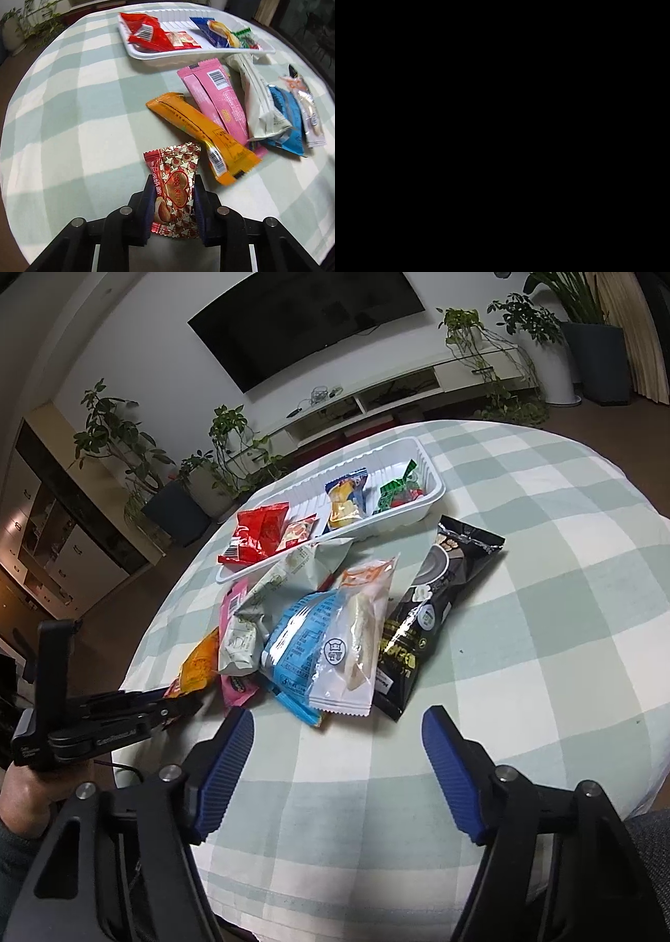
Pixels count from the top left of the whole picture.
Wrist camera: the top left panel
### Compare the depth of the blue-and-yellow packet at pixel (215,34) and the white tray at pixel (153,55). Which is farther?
the blue-and-yellow packet

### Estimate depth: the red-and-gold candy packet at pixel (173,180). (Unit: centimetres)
~12 centimetres

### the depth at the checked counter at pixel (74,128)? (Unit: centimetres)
~17 centimetres

